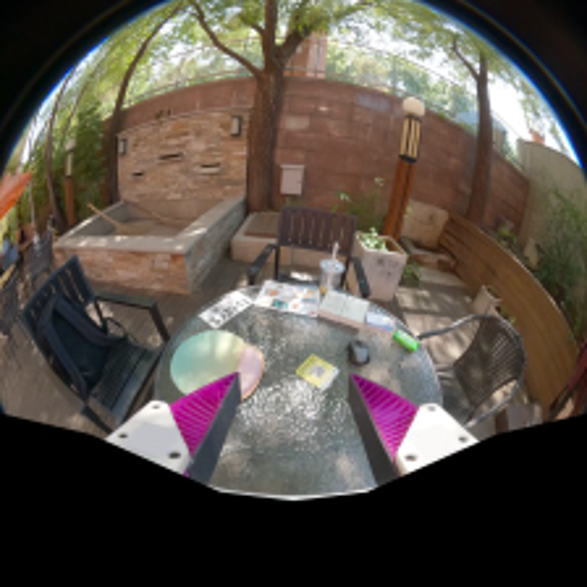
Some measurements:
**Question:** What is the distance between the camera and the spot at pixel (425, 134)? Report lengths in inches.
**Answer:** 97.6in.

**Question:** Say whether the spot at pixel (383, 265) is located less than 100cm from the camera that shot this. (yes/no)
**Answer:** No.

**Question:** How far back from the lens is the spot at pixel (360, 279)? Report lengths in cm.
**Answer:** 114.9cm.

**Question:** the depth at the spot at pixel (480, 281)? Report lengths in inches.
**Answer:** 89.3in.

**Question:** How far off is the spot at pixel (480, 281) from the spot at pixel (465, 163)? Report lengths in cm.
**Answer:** 215.9cm.

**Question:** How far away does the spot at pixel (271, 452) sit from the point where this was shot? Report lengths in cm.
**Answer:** 37.9cm.

